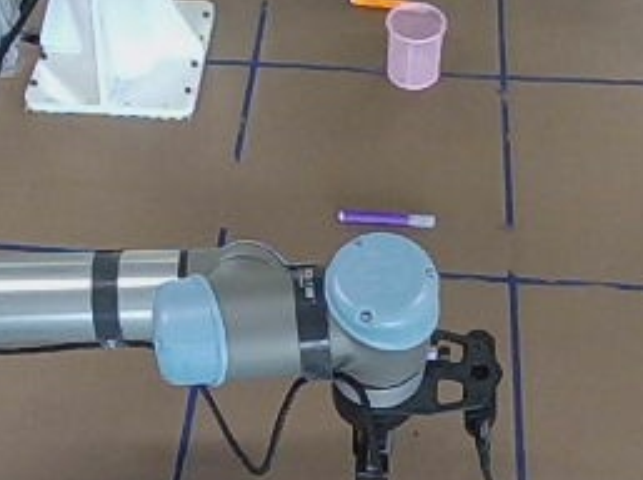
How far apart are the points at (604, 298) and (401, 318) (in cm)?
70.7
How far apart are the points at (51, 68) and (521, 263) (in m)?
0.80
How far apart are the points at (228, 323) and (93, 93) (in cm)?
92.0
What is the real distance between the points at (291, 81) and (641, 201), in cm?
56.6
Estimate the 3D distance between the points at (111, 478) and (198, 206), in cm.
42.0
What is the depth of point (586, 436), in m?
1.11
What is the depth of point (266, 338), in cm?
61.4
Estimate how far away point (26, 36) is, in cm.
145.4
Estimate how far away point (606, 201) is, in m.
1.32
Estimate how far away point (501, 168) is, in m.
1.36
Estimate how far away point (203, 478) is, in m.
1.07
